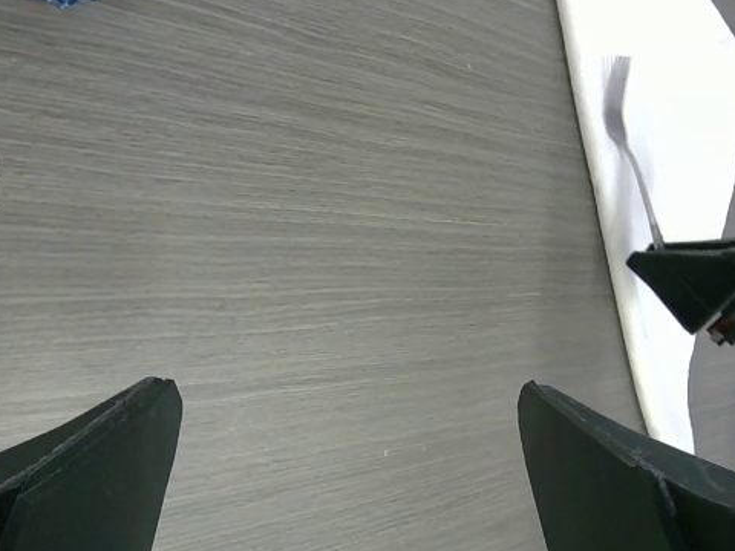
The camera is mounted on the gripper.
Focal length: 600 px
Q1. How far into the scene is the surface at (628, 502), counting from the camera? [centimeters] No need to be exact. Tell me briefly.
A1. The z-distance from the camera to the surface at (628, 502) is 9 cm.

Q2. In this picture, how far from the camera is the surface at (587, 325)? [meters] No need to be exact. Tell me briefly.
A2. Measured from the camera, the surface at (587, 325) is 0.52 m away.

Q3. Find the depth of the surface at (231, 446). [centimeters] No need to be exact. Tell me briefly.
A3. The range from the camera to the surface at (231, 446) is 33 cm.

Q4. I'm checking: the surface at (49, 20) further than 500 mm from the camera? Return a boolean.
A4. false

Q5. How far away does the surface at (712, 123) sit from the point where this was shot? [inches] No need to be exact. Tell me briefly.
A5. Seen from the camera, the surface at (712, 123) lies at a depth of 25 in.

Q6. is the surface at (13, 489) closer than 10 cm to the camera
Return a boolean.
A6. true

